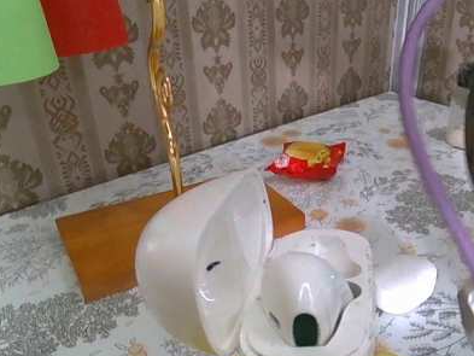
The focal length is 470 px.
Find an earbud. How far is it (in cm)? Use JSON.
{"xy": [305, 295], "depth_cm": 6.6}
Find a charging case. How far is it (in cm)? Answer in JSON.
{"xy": [206, 246], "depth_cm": 6.9}
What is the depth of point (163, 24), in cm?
35.4
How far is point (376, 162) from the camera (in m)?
0.623
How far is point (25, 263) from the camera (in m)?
0.417
